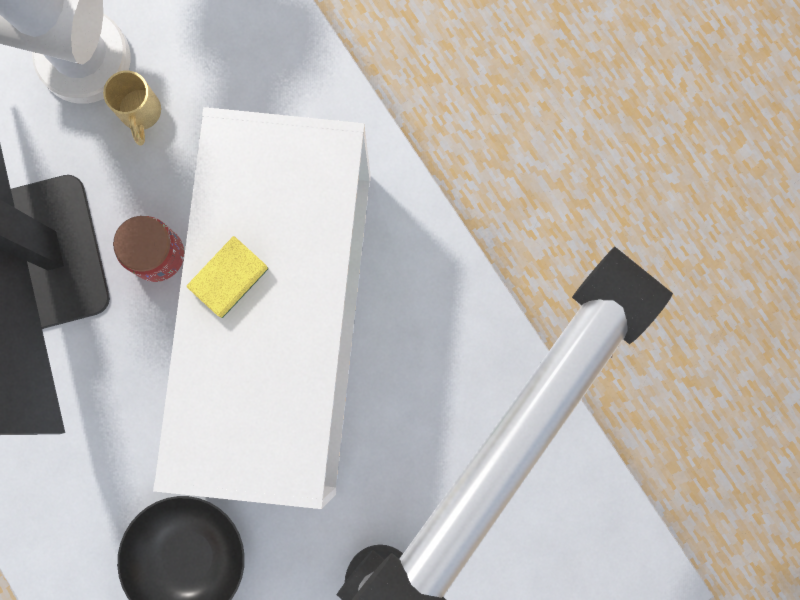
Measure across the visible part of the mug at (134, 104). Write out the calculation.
Physical size ≈ 9.3 cm
Opposite edges: (112, 75), (151, 126)
Apparent size = sqrt((151 - 112)^2 + (126 - 75)^2) = 64 px
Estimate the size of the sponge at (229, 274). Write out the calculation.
Physical size ≈ 8.5 cm
Opposite edges: (204, 302), (251, 251)
Apparent size = sqrt((251 - 204)^2 + (302 - 251)^2) = 69 px
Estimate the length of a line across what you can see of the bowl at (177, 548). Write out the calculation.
Physical size ≈ 17.5 cm
Opposite edges: (119, 548), (243, 548)
Apparent size = 243 - 119 = 124 px
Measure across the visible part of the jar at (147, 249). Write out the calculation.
Physical size ≈ 8.2 cm
Opposite edges: (132, 272), (165, 224)
Apparent size = sqrt((165 - 132)^2 + (272 - 224)^2) = 58 px
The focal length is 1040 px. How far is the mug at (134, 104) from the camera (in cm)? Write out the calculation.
Distance from the camera = focal length * physical size / apparent size = 1040 * 9.3 / 64 = 151.1 cm
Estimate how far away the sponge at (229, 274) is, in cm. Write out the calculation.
Distance from the camera = focal length * physical size / apparent size = 1040 * 8.5 / 69 = 128.1 cm
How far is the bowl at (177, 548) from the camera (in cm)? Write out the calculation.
Distance from the camera = focal length * physical size / apparent size = 1040 * 17.5 / 124 = 146.8 cm
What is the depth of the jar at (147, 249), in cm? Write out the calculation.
Distance from the camera = focal length * physical size / apparent size = 1040 * 8.2 / 58 = 147.0 cm
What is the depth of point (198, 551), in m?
1.512
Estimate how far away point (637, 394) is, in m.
2.300
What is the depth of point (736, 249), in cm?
233.9
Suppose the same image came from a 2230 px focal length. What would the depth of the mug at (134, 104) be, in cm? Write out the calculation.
Distance from the camera = focal length * physical size / apparent size = 2230 * 9.3 / 64 = 324.0 cm
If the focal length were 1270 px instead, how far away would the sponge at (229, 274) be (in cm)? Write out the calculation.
Distance from the camera = focal length * physical size / apparent size = 1270 * 8.5 / 69 = 156.4 cm
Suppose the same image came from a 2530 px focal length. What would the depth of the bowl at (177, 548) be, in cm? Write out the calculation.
Distance from the camera = focal length * physical size / apparent size = 2530 * 17.5 / 124 = 357.1 cm
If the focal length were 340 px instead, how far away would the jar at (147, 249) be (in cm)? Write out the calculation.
Distance from the camera = focal length * physical size / apparent size = 340 * 8.2 / 58 = 48.1 cm
